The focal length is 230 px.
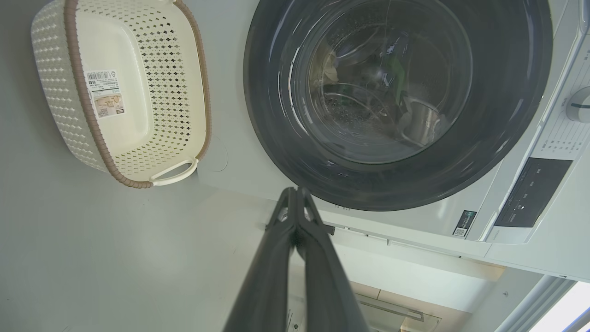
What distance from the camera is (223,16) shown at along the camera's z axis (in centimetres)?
41.6

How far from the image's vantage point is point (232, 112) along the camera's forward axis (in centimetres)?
48.6

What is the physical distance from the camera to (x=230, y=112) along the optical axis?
0.486m

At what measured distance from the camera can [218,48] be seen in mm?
434

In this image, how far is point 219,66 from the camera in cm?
44.9

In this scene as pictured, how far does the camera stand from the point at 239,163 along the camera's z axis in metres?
0.529

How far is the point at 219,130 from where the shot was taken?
1.654 feet
